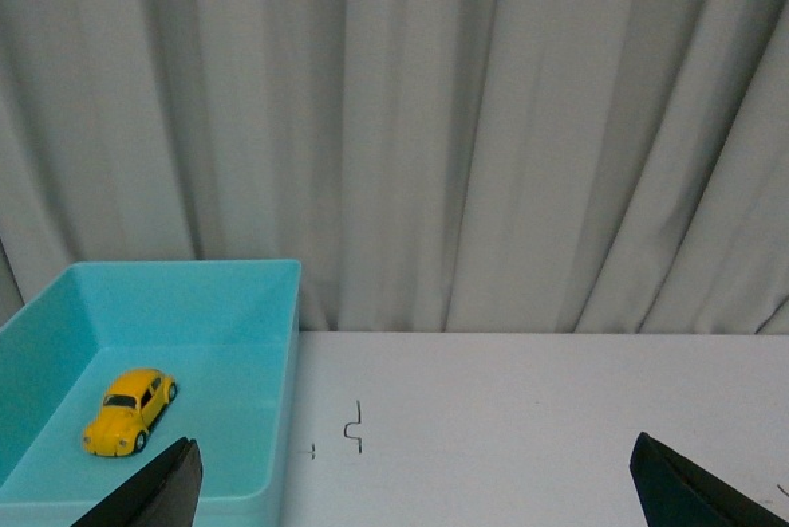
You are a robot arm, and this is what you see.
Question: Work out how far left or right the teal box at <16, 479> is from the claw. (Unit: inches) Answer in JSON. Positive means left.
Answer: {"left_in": 11.2}

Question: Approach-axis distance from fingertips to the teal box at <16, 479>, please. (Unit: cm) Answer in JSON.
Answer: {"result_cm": 23.1}

